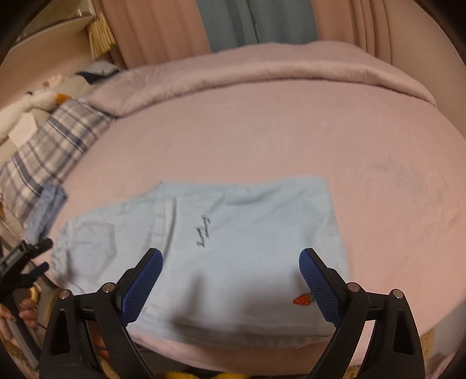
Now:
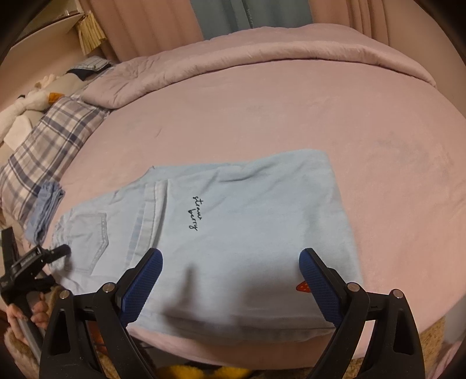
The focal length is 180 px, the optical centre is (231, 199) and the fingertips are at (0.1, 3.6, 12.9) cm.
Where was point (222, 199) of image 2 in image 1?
[228, 219]
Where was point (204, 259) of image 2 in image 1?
[211, 273]
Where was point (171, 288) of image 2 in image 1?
[180, 298]
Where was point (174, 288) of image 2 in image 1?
[182, 298]
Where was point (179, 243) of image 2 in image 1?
[187, 257]
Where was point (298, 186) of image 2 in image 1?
[299, 210]
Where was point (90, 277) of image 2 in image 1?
[96, 283]
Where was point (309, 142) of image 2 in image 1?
[311, 167]
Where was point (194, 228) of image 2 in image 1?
[202, 244]
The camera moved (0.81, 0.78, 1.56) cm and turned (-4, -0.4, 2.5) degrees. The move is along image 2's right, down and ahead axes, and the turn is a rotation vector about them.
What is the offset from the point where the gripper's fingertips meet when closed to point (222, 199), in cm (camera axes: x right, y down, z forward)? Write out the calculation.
Match in image 1: (228, 219)
Lens distortion: small
Corrected for the turn = (228, 219) rotated by (4, 0.4, -2.5) degrees = (230, 206)
Disparity in x = 230 − 222 = 8 px, too small to triangulate
Estimated depth ≈ 17.1 cm
Right of the camera = (x − centre x) × depth / focal length = (222 − 231) × 17.1 / 180 = -0.9 cm
Down from the camera = (y − centre y) × depth / focal length = (199 − 199) × 17.1 / 180 = 0.0 cm
Offset = (right, down, depth) − fingertips = (-0.9, 0.0, 17.1) − (0.1, 3.6, 12.9) = (-1.0, -3.6, 4.2) cm
Between the fingers? no
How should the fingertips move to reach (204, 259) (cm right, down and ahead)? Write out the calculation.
Match in image 1: (211, 273)
Lens distortion: small
Corrected for the turn = (211, 273) rotated by (4, 0.4, -2.5) degrees = (216, 259)
Disparity in x = 216 − 204 = 12 px
Pixels from centre = 216 − 231 = -15 px
Depth = (focal length × move right − pixels from centre × move ahead) / disparity = (180 × 0.81 − (-15) × 1.56) / 12 = (145.8 − (-23.4)) / 12 = 169.2 / 12 = 14.1 cm
Right of the camera ≈ -2.2 cm
Down from the camera ≈ 4.9 cm
Offset = (right, down, depth) − fingertips = (-2.2, 4.9, 14.1) − (0.1, 3.6, 12.9) = (-2.3, 1.3, 1.2) cm
Between the fingers? maybe
